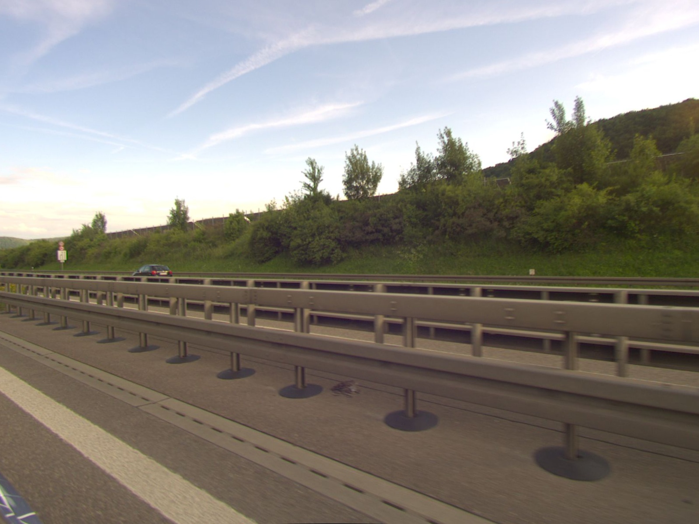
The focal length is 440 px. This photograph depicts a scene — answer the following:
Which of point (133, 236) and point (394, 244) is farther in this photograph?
point (133, 236)

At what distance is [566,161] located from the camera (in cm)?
2942

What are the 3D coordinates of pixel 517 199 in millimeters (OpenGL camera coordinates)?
(10061, 3634, -26391)

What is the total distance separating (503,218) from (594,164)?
5951 millimetres

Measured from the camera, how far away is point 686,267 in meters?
20.3

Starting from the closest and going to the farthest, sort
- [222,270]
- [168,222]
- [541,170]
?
[541,170] → [222,270] → [168,222]

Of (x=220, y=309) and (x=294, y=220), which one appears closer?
(x=220, y=309)

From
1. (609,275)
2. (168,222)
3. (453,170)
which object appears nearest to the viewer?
(609,275)

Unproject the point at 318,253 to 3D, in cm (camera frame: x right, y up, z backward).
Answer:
(-254, 63, -3479)

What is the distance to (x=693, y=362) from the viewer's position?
3.75m

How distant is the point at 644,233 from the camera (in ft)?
74.4

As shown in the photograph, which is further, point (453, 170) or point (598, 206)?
point (453, 170)

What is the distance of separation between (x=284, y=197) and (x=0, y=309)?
89.1ft

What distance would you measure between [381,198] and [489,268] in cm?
1730

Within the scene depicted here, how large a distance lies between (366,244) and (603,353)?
99.2ft

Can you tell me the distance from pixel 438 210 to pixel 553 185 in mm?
7254

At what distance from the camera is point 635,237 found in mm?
22937

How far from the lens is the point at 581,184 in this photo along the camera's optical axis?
929 inches

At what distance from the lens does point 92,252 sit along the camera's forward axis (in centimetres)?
7431

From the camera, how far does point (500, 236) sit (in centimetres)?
2715

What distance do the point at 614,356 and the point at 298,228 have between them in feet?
113

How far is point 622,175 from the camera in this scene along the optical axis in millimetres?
25209

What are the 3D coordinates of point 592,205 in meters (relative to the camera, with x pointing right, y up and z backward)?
(12.72, 2.91, -23.27)
